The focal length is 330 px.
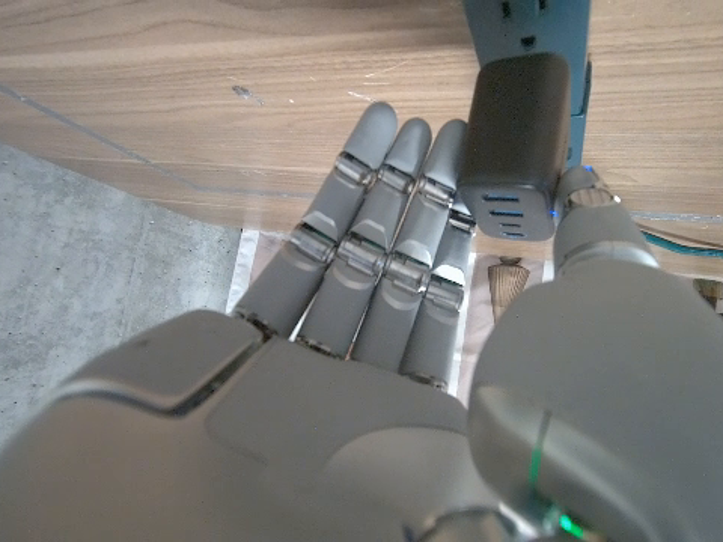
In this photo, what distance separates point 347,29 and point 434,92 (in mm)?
68

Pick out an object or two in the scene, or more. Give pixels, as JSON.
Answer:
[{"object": "dark grey plug block", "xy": [518, 143]}, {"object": "strip", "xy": [526, 23]}]

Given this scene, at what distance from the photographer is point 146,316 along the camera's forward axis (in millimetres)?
759

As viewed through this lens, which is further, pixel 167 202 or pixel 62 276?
pixel 167 202

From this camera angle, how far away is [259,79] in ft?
0.84

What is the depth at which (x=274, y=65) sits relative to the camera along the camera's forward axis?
0.782ft

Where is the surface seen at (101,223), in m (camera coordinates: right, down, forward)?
(-0.469, -0.079, 0.668)

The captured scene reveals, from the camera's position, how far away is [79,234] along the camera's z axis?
637 millimetres

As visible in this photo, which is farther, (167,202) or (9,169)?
(167,202)

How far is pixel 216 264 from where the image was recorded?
914 mm

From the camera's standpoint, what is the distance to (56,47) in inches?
10.86

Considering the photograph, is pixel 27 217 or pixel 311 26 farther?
pixel 27 217

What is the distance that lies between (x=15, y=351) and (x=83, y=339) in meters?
0.09

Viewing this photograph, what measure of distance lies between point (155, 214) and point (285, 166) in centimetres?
48.7

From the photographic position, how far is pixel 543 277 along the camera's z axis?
0.60 metres

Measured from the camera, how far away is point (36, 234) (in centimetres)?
58.4

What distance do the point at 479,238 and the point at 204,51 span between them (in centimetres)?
44.4

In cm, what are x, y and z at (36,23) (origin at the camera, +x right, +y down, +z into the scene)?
(-21.4, -15.2, 25.3)
